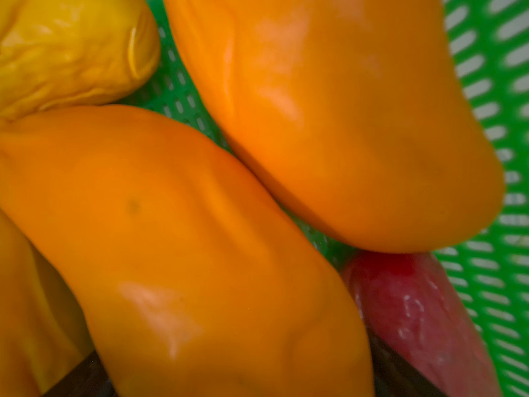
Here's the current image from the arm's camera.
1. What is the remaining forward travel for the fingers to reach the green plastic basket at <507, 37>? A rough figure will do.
roughly 10 millimetres
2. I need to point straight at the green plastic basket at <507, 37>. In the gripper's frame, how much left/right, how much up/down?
right 70 millimetres / up 99 millimetres
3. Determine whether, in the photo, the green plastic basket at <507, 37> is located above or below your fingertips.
above
